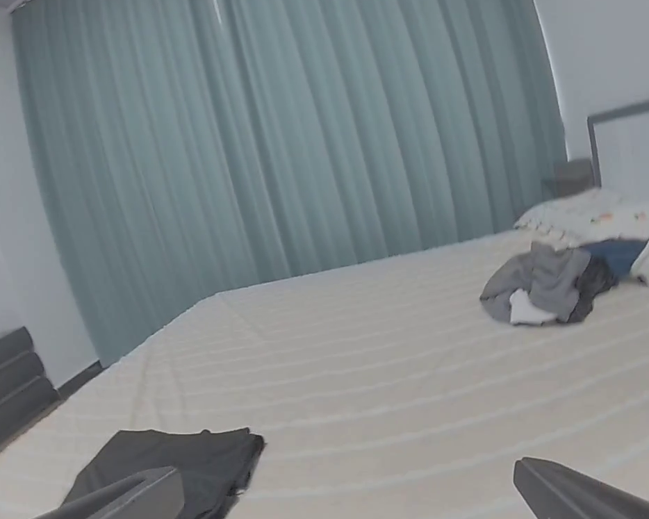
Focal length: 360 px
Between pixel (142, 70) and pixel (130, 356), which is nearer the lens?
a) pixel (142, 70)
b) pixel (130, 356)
b
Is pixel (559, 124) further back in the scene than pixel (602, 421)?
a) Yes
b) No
a
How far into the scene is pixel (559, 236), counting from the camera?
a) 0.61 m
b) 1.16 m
b
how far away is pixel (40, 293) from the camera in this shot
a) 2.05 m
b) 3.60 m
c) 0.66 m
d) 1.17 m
a
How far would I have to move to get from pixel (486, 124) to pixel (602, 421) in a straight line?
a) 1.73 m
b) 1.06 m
a
